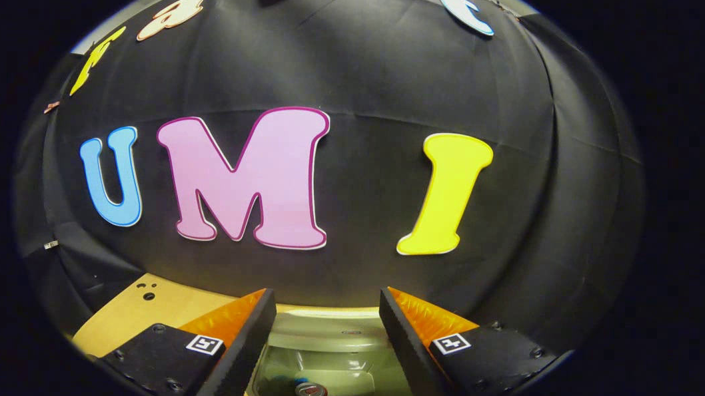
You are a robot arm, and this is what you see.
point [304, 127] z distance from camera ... 32 centimetres
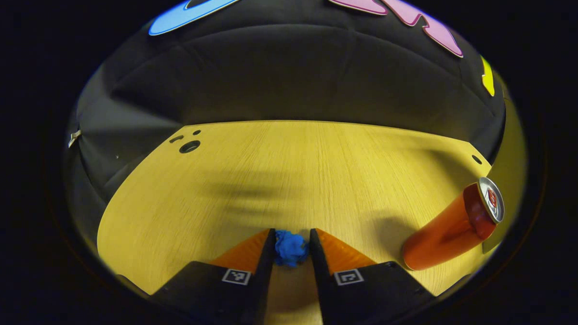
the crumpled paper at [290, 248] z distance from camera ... 11 centimetres
